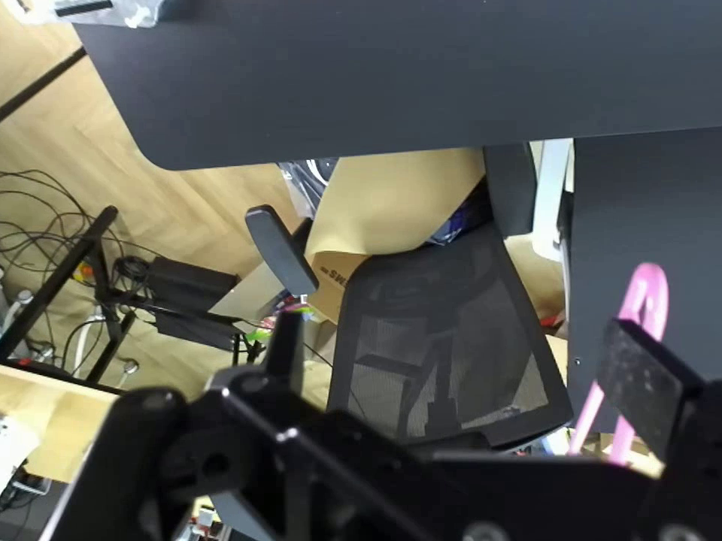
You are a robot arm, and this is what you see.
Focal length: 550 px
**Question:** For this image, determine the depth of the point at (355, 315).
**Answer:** 52.1 inches

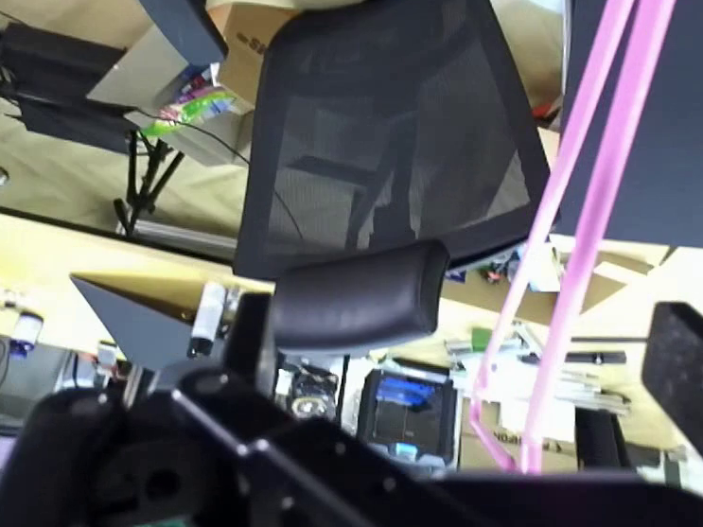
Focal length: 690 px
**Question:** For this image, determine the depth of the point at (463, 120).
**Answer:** 40.1 inches

